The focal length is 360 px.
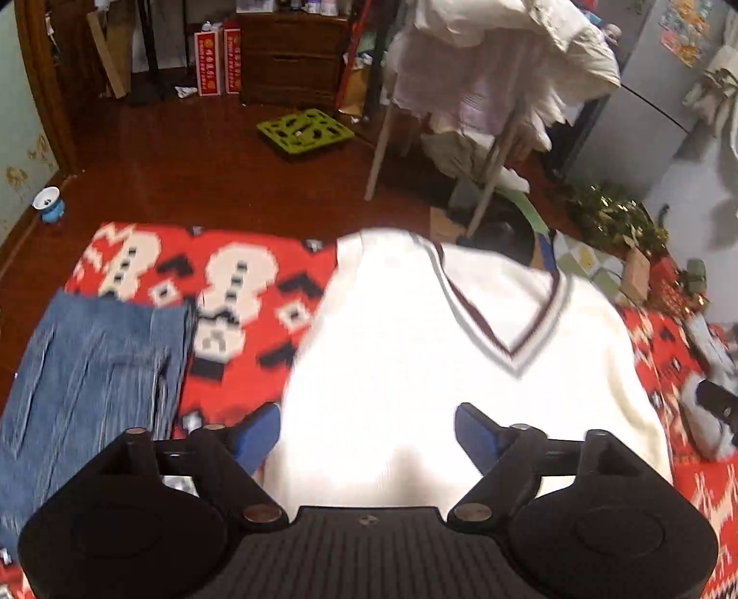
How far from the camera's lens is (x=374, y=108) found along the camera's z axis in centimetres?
141.2

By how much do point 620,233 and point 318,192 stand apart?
1244 mm

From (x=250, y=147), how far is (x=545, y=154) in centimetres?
132.0

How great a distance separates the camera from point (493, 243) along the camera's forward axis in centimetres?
101.3

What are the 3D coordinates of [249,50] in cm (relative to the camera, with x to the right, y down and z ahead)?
(-53.2, -113.6, 125.3)

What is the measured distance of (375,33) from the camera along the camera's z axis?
45.10 inches

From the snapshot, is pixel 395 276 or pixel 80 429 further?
pixel 395 276

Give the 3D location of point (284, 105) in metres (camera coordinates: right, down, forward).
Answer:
(-0.390, -0.916, 1.463)

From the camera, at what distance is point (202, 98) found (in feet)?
4.888

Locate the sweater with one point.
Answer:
(445,376)

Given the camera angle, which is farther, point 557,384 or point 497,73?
point 497,73

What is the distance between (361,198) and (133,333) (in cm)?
97.7

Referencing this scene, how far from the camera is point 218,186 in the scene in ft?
3.618

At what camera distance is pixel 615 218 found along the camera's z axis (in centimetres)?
124.3

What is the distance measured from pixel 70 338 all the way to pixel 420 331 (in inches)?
11.79

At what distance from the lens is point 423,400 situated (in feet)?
0.866

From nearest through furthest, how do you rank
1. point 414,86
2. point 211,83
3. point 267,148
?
point 414,86 < point 267,148 < point 211,83

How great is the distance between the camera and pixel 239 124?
1344 mm
